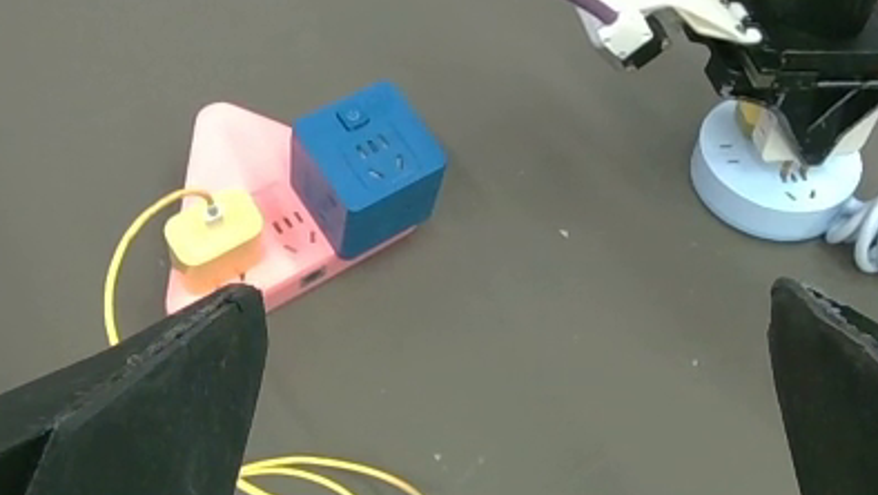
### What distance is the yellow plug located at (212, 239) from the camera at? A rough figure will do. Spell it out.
forty-one centimetres

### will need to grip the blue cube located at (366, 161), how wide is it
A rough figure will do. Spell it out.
eight centimetres

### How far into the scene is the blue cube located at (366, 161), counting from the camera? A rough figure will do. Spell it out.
forty-three centimetres

